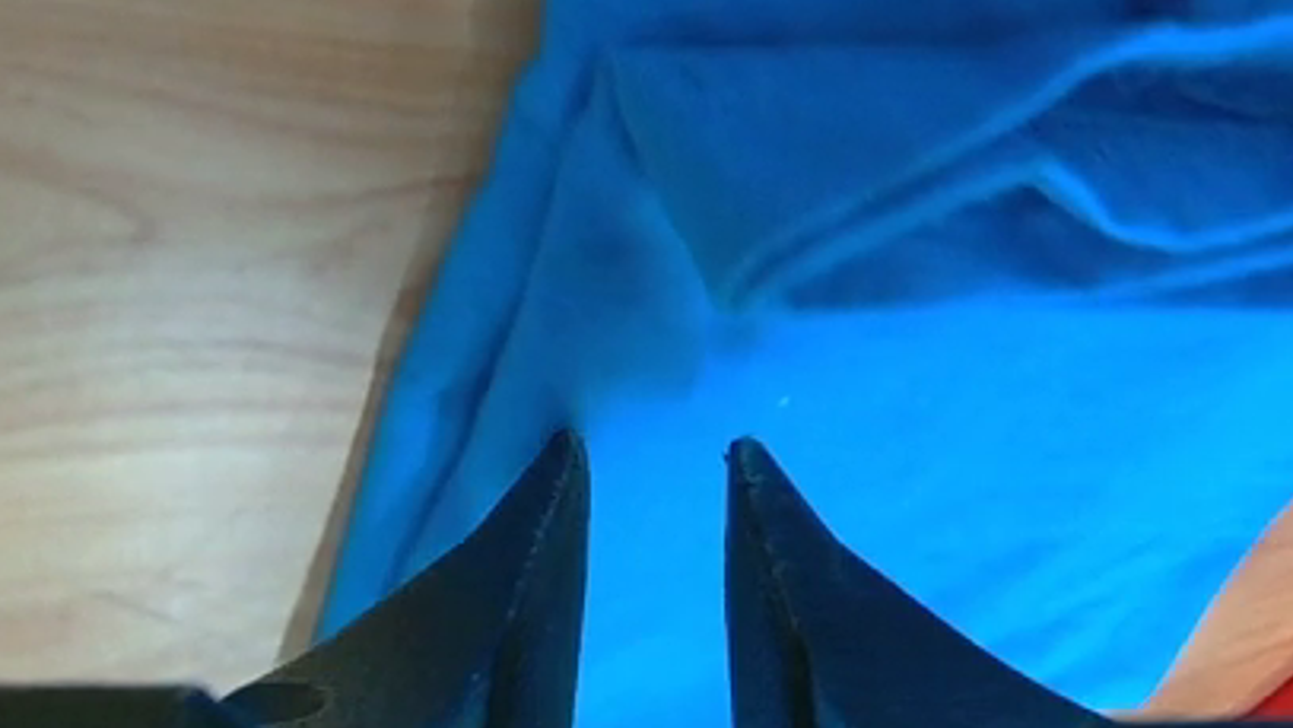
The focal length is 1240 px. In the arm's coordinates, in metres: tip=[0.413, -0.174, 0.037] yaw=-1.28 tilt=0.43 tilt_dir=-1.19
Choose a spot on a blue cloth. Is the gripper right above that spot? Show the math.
Blue cloth: pixel (1056, 281)
Spot straight below the gripper: (617, 401)
Error right in the image: about 0.040 m
Error up in the image: about 0.029 m
Image right, in the arm's axes = (cos(yaw), sin(yaw)) = (cos(-1.28), sin(-1.28)) = (0.287, -0.958)
Image up, in the arm's axes = (-sin(yaw), cos(yaw)) = (0.958, 0.287)
Move = error right * image right + error up * image up = 0.040 * (0.287, -0.958) + 0.029 * (0.958, 0.287) = (0.039, -0.030) m
Target = tip + move = (0.413, -0.174) + (0.039, -0.030) = (0.452, -0.204) m
Length of the move = sqrt(0.039^2 + (-0.030)^2) = 0.049 m
Lined up (within 0.02 m)? 0.049 >= 0.02, so no
